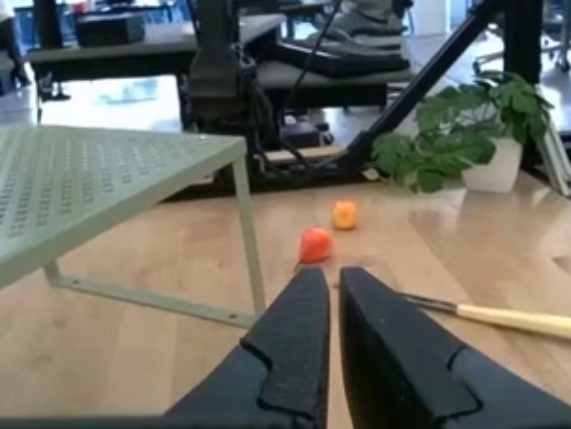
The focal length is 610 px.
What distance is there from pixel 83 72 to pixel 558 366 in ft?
3.449

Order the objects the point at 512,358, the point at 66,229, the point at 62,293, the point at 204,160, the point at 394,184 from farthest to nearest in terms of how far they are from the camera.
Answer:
the point at 394,184 > the point at 62,293 > the point at 512,358 > the point at 204,160 > the point at 66,229

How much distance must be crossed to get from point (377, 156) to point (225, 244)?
22.5cm

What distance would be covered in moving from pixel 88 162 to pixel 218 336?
0.553ft

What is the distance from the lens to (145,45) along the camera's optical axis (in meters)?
1.150

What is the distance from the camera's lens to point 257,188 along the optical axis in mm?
762

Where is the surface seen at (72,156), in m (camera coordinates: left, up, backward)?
(0.144, 0.039, -0.403)

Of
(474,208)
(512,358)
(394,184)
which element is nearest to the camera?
(512,358)

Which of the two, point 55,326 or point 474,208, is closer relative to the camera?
point 55,326

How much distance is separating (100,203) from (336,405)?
0.637ft

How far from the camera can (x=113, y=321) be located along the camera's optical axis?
19.57 inches

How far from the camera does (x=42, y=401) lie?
40.7 cm

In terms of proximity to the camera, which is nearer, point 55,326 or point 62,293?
point 55,326

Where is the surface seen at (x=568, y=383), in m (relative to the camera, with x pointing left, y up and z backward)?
(-0.178, -0.106, -0.391)

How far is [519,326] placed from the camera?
0.445 m

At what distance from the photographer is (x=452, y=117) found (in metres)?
0.693

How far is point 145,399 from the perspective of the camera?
0.403 m

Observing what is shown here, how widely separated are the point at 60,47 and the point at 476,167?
922 mm

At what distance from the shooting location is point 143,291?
53.3cm

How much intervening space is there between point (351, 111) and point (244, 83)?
50.0cm

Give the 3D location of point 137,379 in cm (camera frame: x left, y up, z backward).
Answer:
(10.3, -11.4, -42.6)

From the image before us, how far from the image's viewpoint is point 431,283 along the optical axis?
20.58 inches
